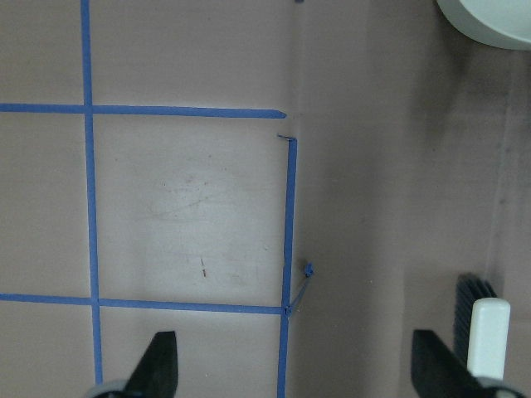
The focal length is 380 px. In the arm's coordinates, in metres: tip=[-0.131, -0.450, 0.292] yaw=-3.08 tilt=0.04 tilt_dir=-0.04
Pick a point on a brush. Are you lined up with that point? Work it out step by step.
Brush: at (488, 331)
Spot straight below the gripper: (290, 220)
Gap right in the image ≈ 0.210 m
Gap up in the image ≈ -0.116 m
Image right, in the arm's axes = (cos(yaw), sin(yaw)) = (cos(-3.08), sin(-3.08)) = (-0.998, -0.062)
Image up, in the arm's axes = (-sin(yaw), cos(yaw)) = (0.062, -0.998)
Move = gap right · image right + gap up · image up = 0.210 · (-0.998, -0.062) + (-0.116) · (0.062, -0.998) = (-0.217, 0.103) m
Goal = tip + move = (-0.131, -0.450) + (-0.217, 0.103) = (-0.348, -0.347) m
Distance to move = √((-0.217)² + 0.103²) = 0.240 m
Lined up (within 0.02 m)? 0.240 ≥ 0.02, so no
